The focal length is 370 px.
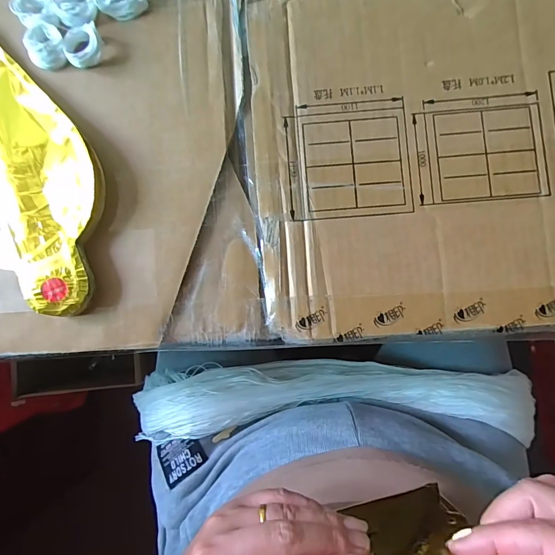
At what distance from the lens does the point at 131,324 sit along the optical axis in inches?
9.76

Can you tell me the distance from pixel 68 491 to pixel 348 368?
104.9cm

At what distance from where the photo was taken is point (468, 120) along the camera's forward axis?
0.834 ft

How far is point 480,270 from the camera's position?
9.60 inches

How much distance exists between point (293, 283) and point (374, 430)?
178mm

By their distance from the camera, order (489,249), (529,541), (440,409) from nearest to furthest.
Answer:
(529,541) → (489,249) → (440,409)

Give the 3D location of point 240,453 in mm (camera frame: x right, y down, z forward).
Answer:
(-36, 169, 358)

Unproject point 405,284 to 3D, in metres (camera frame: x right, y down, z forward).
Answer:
(0.085, 0.004, 0.246)

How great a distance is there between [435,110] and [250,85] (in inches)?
5.12

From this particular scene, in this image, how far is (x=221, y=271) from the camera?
10.00 inches

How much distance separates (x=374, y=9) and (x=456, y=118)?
0.097 metres

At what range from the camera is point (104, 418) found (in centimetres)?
114.1

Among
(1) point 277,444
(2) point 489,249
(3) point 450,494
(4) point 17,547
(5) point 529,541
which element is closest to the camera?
(5) point 529,541

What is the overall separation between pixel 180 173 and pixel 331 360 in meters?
0.292

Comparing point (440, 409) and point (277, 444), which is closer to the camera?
point (277, 444)

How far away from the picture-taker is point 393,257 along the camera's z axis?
0.248m

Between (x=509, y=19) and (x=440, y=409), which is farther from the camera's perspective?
(x=440, y=409)

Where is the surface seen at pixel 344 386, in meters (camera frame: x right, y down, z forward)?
(0.072, 0.117, 0.401)

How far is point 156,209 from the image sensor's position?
0.257 metres

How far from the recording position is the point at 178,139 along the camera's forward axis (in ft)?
0.854

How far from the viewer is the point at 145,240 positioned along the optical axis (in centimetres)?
25.3

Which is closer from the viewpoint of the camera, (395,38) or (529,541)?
(529,541)

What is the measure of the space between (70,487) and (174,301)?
1.125m
